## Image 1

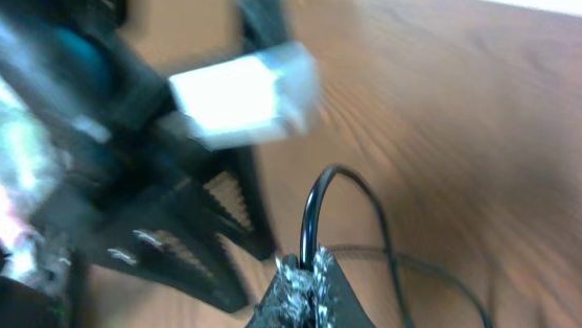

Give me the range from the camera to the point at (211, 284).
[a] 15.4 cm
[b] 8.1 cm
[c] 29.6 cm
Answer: a
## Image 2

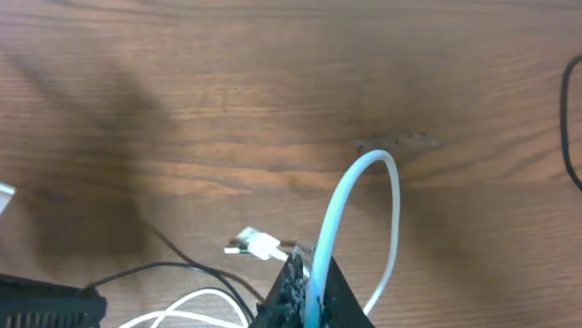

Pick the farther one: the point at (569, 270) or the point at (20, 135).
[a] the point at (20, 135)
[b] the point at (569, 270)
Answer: a
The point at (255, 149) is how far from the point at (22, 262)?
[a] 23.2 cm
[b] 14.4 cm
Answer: a
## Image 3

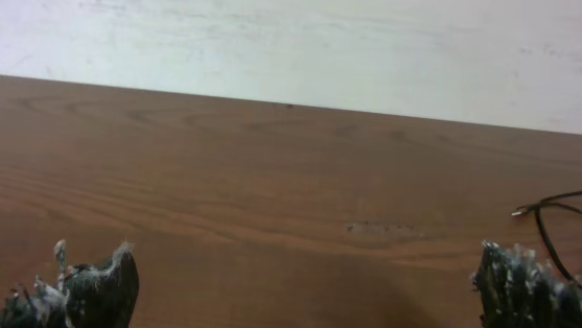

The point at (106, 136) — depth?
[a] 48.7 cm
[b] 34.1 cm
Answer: a
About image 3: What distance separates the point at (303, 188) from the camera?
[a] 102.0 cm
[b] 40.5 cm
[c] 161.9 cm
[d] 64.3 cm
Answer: b
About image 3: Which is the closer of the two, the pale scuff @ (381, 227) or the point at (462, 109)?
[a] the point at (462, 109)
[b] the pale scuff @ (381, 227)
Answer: b
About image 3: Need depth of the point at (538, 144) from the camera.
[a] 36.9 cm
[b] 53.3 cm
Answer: b
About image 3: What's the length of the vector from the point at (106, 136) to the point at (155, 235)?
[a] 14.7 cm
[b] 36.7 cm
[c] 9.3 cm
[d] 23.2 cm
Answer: d
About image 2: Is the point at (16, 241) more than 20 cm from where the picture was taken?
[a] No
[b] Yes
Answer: b
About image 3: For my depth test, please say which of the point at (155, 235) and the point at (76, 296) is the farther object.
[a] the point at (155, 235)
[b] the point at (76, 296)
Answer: a
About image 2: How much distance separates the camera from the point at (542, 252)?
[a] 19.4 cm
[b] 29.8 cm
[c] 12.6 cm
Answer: b
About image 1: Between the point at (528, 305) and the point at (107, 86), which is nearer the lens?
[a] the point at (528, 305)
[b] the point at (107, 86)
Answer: b
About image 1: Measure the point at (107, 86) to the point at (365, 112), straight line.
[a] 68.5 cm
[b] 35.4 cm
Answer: b
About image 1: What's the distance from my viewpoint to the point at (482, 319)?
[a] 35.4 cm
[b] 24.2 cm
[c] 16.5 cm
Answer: b
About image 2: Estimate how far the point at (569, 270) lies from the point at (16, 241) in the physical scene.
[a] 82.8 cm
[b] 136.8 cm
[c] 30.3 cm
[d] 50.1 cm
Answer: d
